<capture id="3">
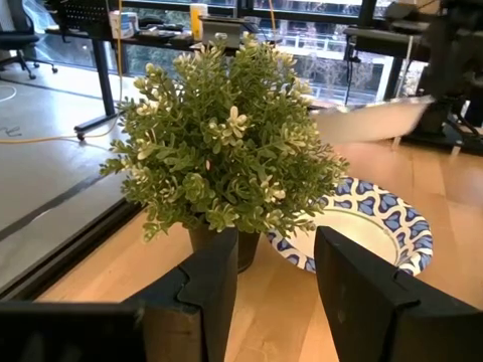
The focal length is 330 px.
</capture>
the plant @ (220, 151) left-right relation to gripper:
Left
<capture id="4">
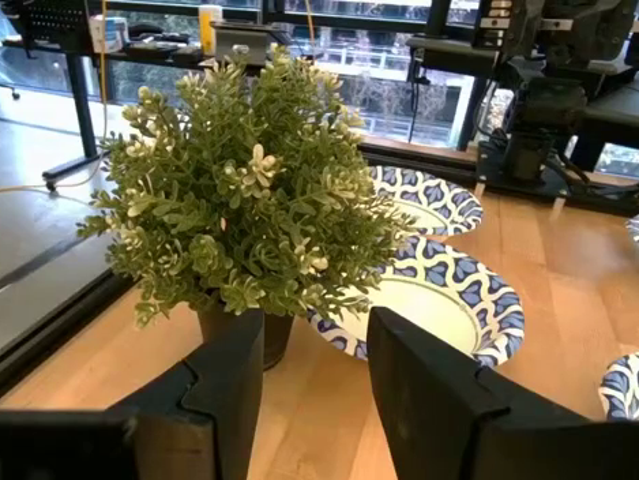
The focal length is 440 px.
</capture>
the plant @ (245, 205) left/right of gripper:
Left
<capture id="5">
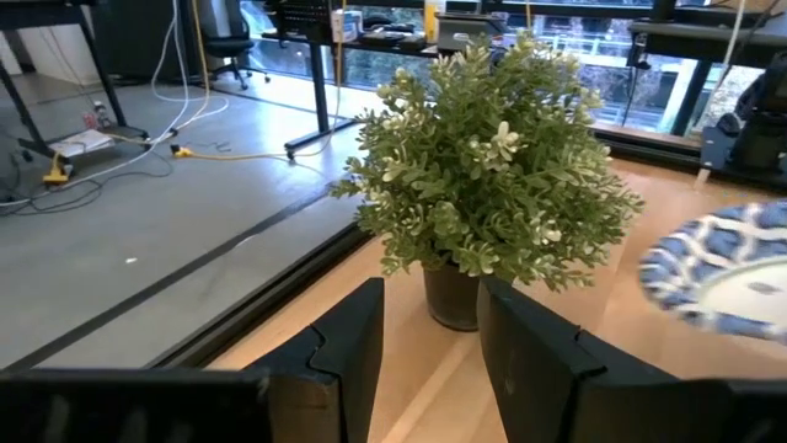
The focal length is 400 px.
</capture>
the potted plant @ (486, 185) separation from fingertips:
13.5 centimetres
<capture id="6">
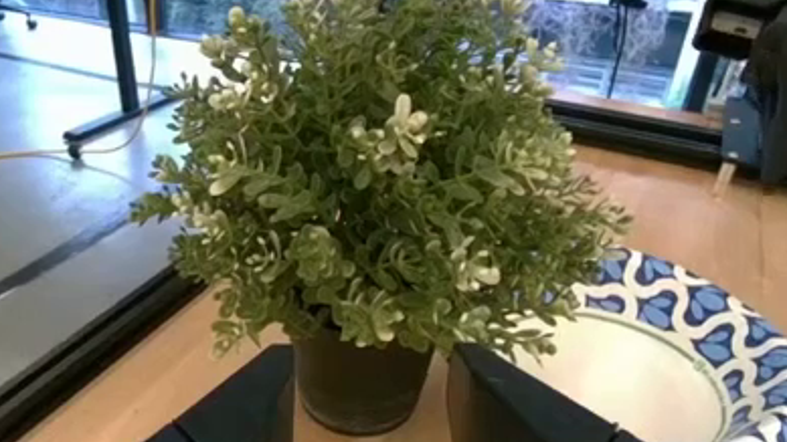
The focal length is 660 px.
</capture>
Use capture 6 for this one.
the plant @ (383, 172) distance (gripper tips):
13.1 centimetres
